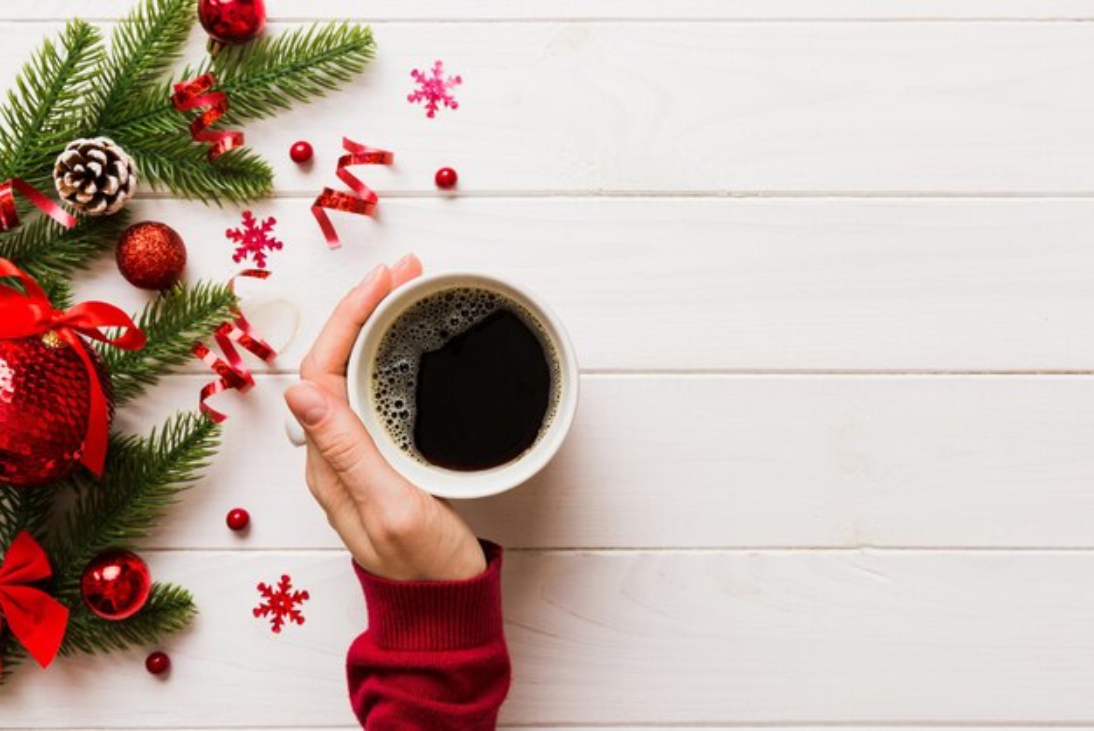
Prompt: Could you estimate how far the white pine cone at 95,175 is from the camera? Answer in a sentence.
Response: It's about 643 millimetres away.

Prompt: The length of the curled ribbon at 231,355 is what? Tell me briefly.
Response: Maybe 65 millimetres.

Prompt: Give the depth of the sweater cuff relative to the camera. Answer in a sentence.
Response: I'd estimate 616 millimetres.

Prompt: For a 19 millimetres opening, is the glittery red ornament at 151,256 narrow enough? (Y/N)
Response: N

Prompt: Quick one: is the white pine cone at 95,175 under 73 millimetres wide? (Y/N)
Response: Y

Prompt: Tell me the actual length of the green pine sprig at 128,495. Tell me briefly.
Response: Looks like 94 millimetres.

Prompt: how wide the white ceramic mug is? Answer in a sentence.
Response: I'd estimate 85 millimetres.

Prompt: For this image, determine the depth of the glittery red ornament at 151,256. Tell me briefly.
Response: Maybe 655 millimetres.

